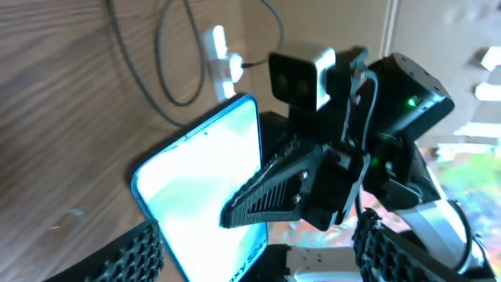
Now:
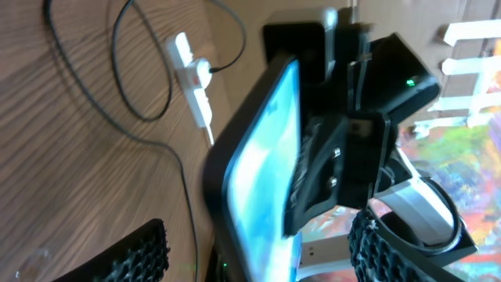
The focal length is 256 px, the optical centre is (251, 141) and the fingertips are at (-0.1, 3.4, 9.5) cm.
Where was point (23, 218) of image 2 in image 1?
[64, 177]
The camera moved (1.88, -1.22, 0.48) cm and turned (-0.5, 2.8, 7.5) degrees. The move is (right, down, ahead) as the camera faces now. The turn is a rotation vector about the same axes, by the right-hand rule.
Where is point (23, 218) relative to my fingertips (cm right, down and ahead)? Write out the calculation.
Same point in image 1: (64, 177)
Lens distortion: small
Without the rotation = (64, 177) rotated by (0.5, -2.8, -7.5) degrees = (51, 202)
Parallax in x = 51 − 23 = 28 px
Pixels from centre = 51 − 251 = -200 px
Depth = (focal length × move right − pixels from centre × move ahead) / parallax = (256 × 1.88 − (-200) × 0.48) / 28 = (481.28 − (-96)) / 28 = 577.28 / 28 = 20.6 cm
Right of the camera ≈ -18.6 cm
Down from the camera ≈ 6.3 cm
Offset = (right, down, depth) − fingertips = (-18.6, 6.3, 20.6) − (-0.1, 3.4, 9.5) = (-18.5, 2.9, 11.1) cm
Is that point where the fingertips would close? no
